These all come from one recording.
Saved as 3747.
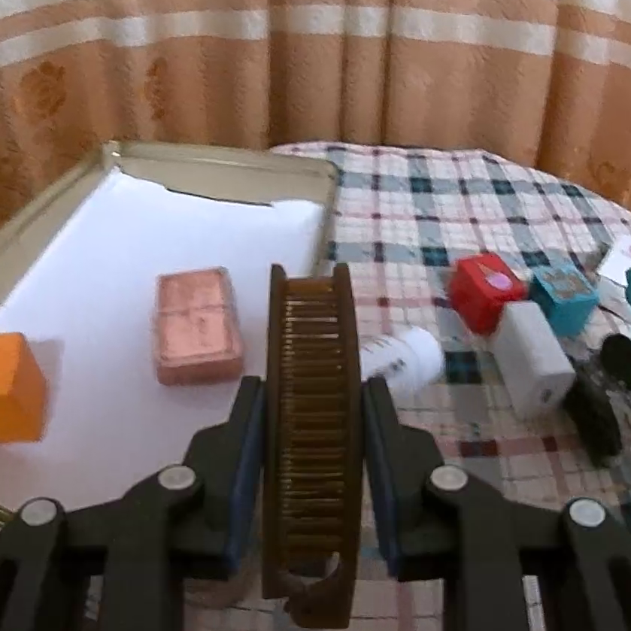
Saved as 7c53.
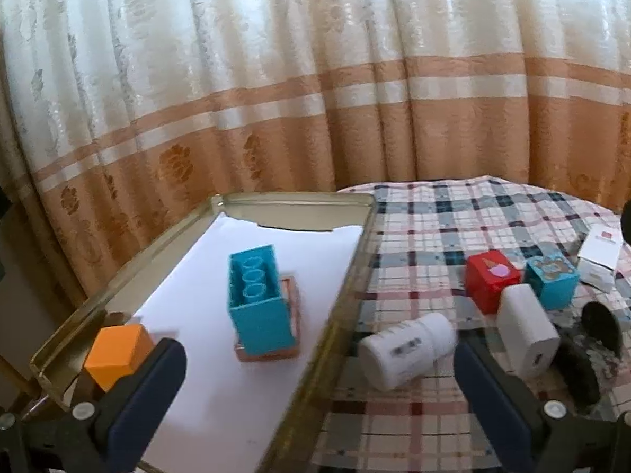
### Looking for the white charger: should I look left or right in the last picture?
Right

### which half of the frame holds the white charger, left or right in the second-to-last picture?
Right

